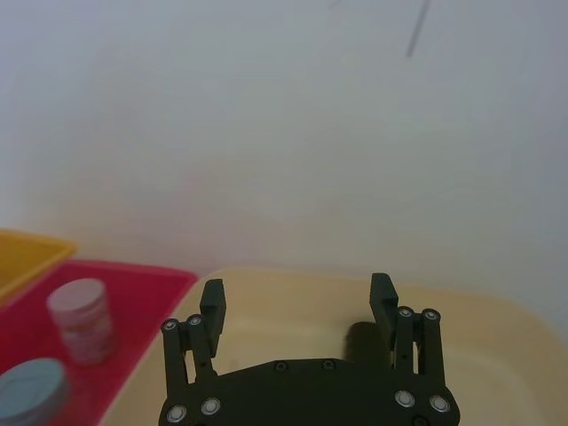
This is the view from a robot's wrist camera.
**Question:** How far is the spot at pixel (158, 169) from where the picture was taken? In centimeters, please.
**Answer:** 43.4cm

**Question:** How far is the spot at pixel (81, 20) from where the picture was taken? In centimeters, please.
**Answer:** 36.4cm

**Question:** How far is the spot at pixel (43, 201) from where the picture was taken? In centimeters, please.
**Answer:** 50.2cm

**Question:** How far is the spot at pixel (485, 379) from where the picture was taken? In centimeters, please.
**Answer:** 35.8cm

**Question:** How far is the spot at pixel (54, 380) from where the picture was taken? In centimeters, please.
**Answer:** 25.4cm

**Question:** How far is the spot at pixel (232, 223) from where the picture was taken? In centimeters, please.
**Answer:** 44.6cm

